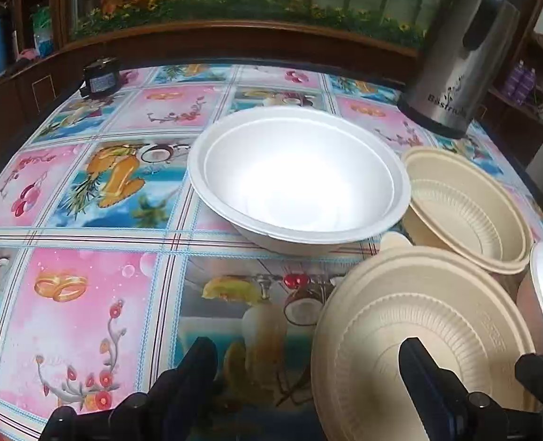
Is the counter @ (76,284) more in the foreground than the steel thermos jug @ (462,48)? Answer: Yes
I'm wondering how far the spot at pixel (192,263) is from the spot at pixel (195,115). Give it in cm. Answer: Roughly 21.0cm.
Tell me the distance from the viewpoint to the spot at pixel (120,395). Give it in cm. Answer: The camera is 12.5cm from the spot at pixel (120,395).
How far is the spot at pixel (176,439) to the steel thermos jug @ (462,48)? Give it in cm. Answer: It comes to 46.4cm.
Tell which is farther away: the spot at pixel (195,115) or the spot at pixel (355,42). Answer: It would be the spot at pixel (355,42).
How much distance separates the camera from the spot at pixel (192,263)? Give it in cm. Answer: It's 18.8cm away.
